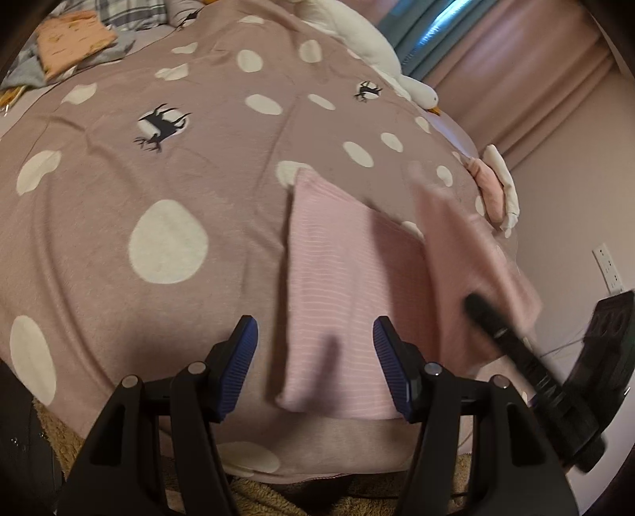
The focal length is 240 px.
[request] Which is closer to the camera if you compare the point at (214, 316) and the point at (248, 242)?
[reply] Closer: the point at (214, 316)
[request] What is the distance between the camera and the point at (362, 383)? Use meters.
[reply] Its depth is about 0.173m.
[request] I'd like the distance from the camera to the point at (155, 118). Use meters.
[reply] It's about 0.218m away.
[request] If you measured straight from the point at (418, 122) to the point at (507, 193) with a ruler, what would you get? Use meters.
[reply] Best guess: 0.375m.
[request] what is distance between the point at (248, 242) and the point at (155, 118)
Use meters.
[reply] Roughly 0.220m.
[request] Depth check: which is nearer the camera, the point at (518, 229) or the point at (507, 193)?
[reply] The point at (507, 193) is nearer the lens.
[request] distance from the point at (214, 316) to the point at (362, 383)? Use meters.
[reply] Around 0.124m.
